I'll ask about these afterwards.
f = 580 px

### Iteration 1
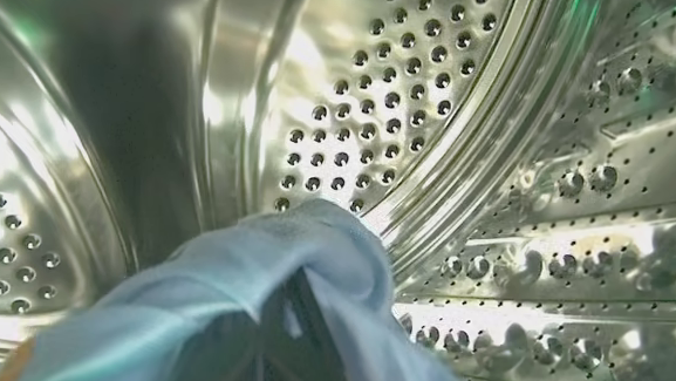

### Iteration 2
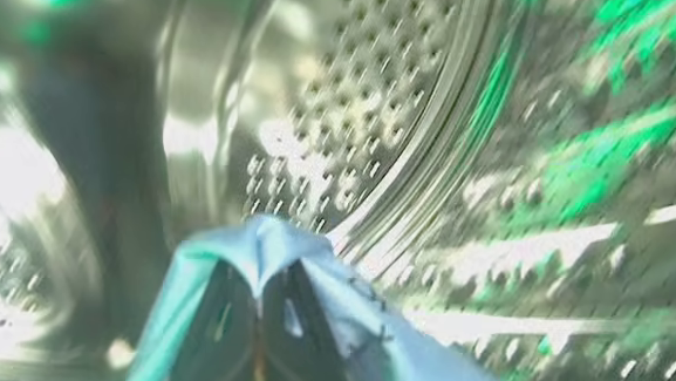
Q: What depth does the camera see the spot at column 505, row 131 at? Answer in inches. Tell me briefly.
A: It's about 13.8 in away.
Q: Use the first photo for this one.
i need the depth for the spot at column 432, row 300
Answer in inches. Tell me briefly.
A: The depth is 13.8 in.
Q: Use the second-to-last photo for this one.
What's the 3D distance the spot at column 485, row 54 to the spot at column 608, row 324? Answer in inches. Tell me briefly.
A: Looks like 5.8 in.
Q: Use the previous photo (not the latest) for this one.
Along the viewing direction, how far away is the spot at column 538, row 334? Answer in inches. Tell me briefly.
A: Roughly 11.7 in.
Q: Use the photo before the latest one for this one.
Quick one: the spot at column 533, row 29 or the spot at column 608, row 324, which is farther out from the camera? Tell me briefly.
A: The spot at column 533, row 29, I'd say.
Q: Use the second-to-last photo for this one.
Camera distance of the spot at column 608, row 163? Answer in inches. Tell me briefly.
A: 11.5 in, roughly.
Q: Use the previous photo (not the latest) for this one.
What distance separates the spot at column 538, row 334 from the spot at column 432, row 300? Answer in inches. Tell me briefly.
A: Looks like 2.6 in.
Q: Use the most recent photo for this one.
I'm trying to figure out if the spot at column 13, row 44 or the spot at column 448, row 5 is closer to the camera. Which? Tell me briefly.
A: the spot at column 13, row 44
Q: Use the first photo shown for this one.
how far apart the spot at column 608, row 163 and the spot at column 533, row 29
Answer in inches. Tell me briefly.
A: They're about 3.2 in apart.
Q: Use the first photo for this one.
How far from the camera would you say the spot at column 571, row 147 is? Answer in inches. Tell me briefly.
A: The camera is 12.3 in from the spot at column 571, row 147.
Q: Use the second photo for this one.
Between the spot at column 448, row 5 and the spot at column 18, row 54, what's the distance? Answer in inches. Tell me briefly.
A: They're about 9.4 in apart.
